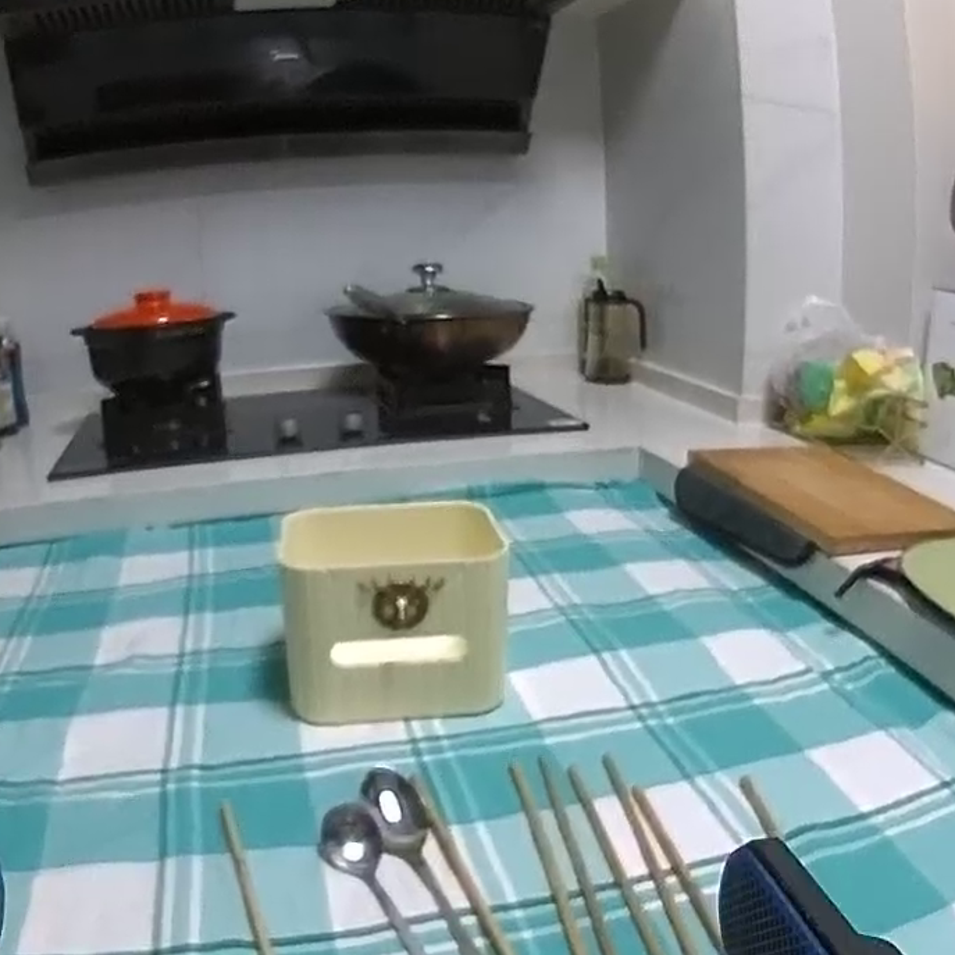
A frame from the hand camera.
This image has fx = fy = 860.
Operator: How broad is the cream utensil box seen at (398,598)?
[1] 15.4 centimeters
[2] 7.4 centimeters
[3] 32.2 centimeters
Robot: 1
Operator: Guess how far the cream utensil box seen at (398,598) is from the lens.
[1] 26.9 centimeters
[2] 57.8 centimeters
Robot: 2
